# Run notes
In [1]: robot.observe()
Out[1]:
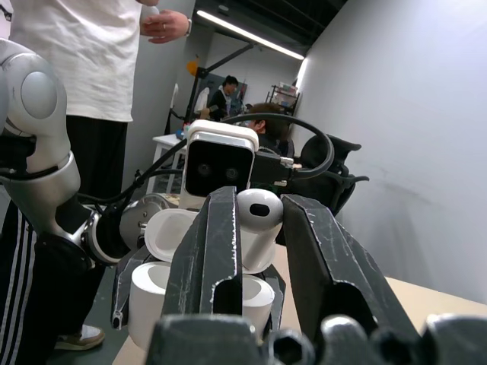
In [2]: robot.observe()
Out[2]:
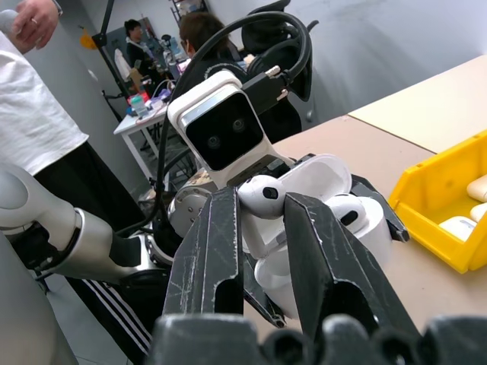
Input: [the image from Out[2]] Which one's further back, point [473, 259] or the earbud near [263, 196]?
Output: point [473, 259]
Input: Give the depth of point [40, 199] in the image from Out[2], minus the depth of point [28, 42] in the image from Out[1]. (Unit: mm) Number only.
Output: -439
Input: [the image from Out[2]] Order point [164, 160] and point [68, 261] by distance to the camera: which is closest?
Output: point [164, 160]
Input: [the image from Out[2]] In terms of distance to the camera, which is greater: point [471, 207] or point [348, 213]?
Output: point [471, 207]
